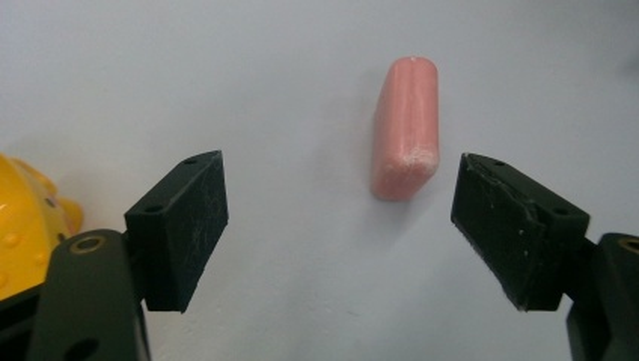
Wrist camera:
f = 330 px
**Point to a pink block.**
[406, 128]

**Judge whether point [354, 91] lies more than 6.9 inches away from the camera.**
yes

